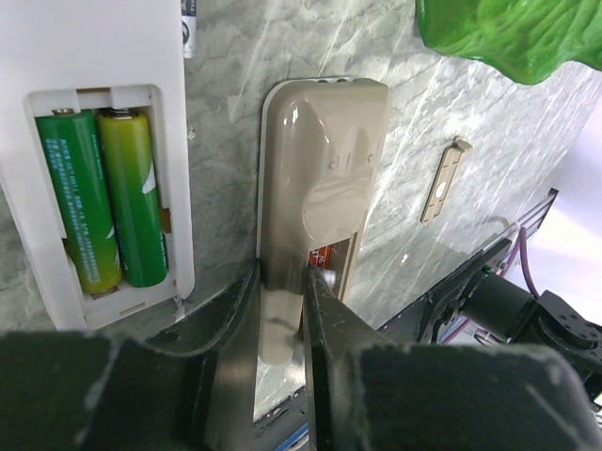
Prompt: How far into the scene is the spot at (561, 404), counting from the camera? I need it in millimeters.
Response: 31

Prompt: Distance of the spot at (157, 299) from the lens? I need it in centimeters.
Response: 10.4

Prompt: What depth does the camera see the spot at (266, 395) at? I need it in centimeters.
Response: 22.6

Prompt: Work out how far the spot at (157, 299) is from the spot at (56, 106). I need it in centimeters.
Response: 5.7

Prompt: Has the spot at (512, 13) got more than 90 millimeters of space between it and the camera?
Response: Yep.

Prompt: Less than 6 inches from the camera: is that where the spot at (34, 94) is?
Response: Yep.

